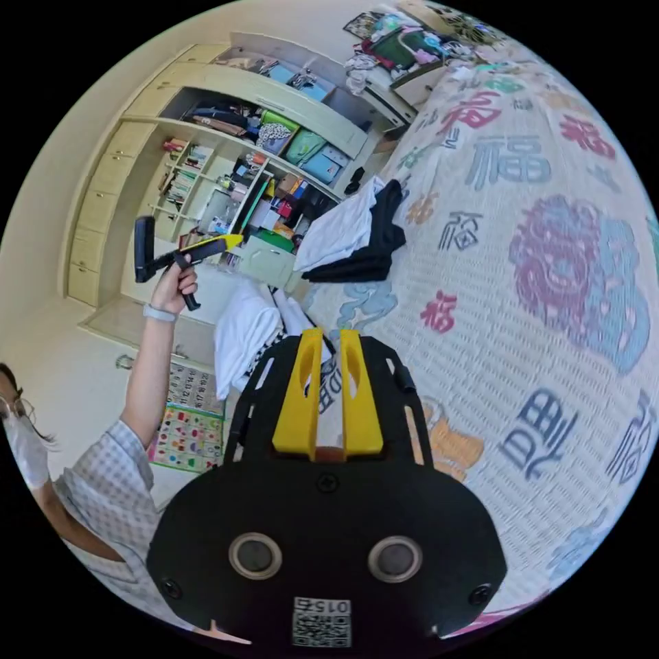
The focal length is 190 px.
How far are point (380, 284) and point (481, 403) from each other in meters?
0.258

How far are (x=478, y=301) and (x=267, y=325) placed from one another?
0.311 metres

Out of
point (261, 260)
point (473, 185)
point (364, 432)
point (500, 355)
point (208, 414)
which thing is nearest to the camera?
point (364, 432)

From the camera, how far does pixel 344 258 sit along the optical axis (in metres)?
0.407

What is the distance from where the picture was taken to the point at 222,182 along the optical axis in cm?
178.0

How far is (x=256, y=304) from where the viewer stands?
32.0 centimetres

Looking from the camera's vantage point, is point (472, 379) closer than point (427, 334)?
Yes

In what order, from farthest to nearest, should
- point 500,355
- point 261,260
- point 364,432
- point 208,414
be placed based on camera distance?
1. point 261,260
2. point 208,414
3. point 500,355
4. point 364,432

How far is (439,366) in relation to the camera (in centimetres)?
21.4

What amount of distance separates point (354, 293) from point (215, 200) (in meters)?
2.722

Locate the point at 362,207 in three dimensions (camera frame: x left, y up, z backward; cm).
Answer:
(-6.9, 28.1, -37.4)

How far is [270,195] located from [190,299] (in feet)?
8.278

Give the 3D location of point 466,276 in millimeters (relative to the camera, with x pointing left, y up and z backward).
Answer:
(-173, 74, -207)

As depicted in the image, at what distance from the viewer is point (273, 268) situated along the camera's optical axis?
7.414 ft

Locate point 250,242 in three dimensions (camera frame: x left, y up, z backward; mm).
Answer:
(966, 1086, -2031)

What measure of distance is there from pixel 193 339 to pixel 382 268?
2729 mm

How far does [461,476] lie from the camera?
0.478ft

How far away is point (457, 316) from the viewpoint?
210 millimetres

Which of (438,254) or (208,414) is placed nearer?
(438,254)

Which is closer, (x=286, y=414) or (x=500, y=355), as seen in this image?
(x=286, y=414)

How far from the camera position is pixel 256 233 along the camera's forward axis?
2142 mm

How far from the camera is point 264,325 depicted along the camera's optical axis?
316 millimetres

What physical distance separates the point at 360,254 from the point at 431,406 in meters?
0.299
